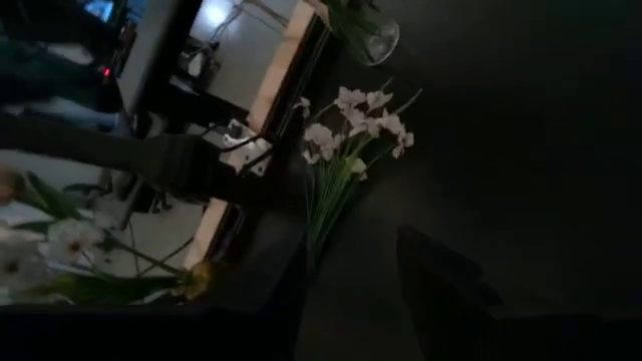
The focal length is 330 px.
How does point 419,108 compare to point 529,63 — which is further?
point 419,108

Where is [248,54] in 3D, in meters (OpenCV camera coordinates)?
(-0.684, -1.158, 2.953)

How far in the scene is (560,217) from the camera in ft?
0.723

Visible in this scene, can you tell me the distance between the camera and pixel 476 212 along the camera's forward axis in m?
0.262

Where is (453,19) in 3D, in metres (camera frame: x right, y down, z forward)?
(0.133, -0.167, 0.333)

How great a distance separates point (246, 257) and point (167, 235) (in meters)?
3.102

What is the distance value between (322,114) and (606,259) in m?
0.336

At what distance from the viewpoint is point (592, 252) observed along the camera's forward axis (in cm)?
20.3

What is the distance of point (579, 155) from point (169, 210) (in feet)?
11.879

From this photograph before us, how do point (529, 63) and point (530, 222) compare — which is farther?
point (529, 63)

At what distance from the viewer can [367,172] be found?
361 mm

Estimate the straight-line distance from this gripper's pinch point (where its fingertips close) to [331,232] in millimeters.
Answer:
271

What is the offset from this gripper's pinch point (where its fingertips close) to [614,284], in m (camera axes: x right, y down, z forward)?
(0.161, 0.042, 0.083)

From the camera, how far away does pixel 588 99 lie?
0.745 ft

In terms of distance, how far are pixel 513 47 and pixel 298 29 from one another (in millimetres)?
374

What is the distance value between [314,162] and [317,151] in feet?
0.051

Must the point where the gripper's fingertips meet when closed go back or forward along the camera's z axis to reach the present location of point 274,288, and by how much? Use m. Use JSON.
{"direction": "back", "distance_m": 0.045}

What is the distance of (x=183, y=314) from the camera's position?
0.118 ft

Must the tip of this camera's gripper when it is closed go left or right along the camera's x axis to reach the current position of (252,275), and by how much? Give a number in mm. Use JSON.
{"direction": "left", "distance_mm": 26}

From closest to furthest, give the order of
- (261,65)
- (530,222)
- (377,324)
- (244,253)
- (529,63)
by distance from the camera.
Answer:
(530,222) < (529,63) < (377,324) < (244,253) < (261,65)

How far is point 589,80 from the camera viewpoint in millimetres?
230

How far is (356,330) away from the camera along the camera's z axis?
0.315 metres

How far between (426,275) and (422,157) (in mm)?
250

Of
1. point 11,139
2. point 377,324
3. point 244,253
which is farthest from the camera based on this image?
point 244,253

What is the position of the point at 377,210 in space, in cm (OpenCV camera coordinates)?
(5.5, 2.8, 33.7)

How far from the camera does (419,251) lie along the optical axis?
0.274ft

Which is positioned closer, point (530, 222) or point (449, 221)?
point (530, 222)
